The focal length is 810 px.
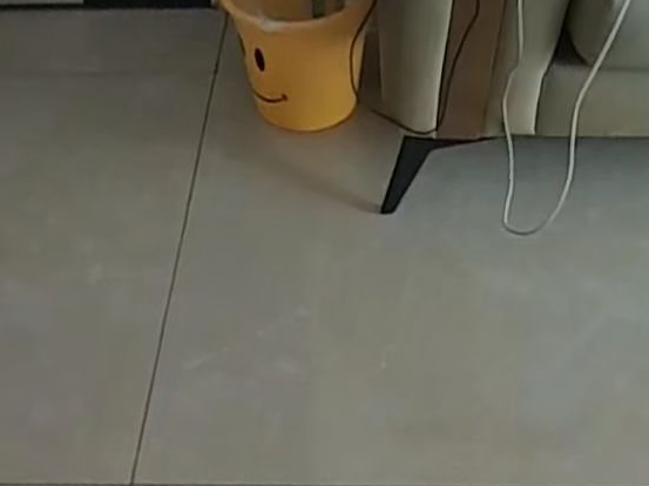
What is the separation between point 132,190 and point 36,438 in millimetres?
418

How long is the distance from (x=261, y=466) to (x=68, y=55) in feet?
2.998

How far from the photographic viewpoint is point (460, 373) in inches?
39.85

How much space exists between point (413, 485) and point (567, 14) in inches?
22.37

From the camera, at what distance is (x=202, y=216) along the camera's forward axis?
1.176m

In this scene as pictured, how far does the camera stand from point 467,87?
0.983 m

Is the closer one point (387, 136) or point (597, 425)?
point (597, 425)

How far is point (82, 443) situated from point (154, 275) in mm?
259

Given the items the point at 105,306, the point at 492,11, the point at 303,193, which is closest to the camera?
the point at 492,11

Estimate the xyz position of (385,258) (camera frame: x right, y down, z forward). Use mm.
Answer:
(84, 22, 1118)

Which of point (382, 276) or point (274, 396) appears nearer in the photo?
point (274, 396)

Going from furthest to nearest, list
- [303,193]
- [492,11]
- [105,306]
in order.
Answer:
[303,193], [105,306], [492,11]

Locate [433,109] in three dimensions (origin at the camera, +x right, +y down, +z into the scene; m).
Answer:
(0.138, -0.168, 1.015)

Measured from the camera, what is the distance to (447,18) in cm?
93.4

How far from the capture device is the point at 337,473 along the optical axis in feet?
3.023

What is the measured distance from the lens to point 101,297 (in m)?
1.074

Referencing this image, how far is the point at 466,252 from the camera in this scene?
1108 millimetres

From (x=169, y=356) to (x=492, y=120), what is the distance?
1.671 feet

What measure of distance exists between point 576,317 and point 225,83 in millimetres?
709

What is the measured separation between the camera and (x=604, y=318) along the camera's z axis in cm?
100.9

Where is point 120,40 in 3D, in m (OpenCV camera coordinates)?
(-0.380, -0.377, 1.500)

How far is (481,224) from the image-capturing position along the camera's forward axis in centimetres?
112.7

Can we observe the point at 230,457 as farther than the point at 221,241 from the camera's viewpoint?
No
